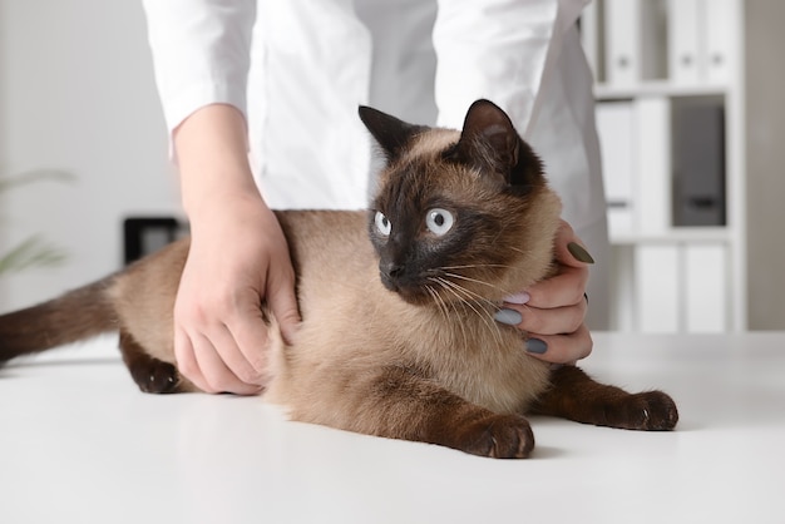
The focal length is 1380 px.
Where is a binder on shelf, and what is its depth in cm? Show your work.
Pixel: (617, 162)
Edges: (615, 102), (621, 233)
Size in the image = √((621 − 615)² + (233 − 102)²) = 131 px
Real size ≈ 31.0 cm
Depth = focal length × real size ÷ size in the image = 1380 × 31.0 ÷ 131 = 326.6 cm
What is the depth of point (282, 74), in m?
1.966
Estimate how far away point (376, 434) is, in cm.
132.1
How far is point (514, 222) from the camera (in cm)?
135.3
